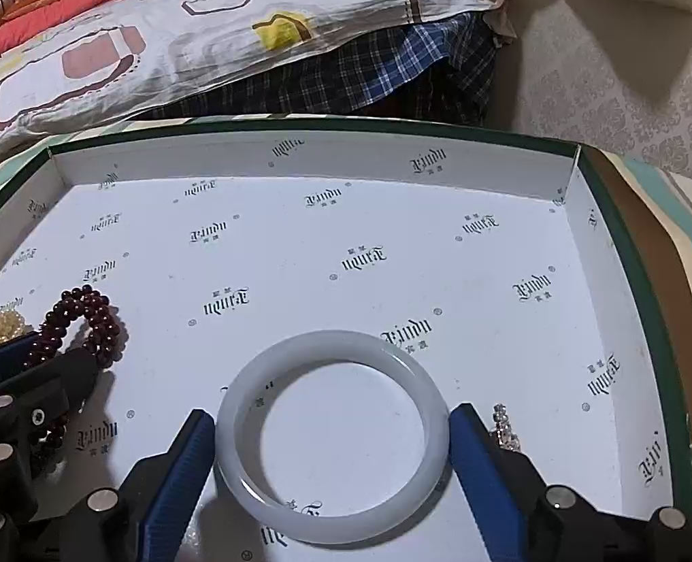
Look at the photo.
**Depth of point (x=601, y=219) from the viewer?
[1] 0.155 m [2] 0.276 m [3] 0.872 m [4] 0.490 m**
1

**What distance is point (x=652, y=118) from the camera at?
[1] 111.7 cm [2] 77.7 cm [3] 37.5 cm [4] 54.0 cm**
4

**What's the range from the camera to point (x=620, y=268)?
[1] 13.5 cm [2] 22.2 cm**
1

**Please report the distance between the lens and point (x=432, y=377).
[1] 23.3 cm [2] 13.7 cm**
2

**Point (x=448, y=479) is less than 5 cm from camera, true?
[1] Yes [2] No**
2

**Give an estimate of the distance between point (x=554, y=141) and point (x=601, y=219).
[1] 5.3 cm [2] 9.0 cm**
1

